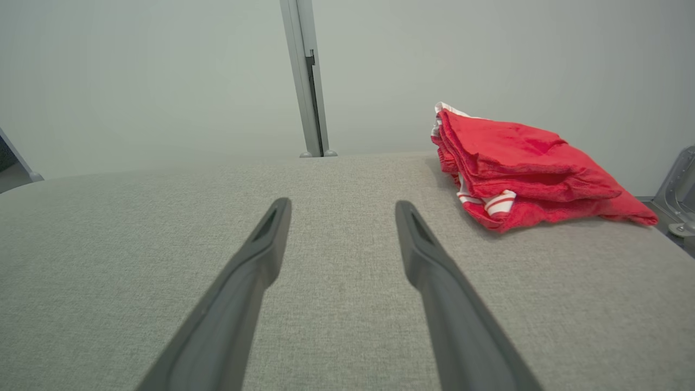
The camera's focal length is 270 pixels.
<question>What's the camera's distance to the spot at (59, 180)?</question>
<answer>About 502 mm</answer>
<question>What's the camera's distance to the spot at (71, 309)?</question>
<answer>About 223 mm</answer>
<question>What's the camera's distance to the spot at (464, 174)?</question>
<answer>About 286 mm</answer>
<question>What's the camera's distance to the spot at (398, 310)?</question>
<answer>About 203 mm</answer>
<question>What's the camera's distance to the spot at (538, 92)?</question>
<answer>About 626 mm</answer>
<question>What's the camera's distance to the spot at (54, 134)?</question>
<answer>About 786 mm</answer>
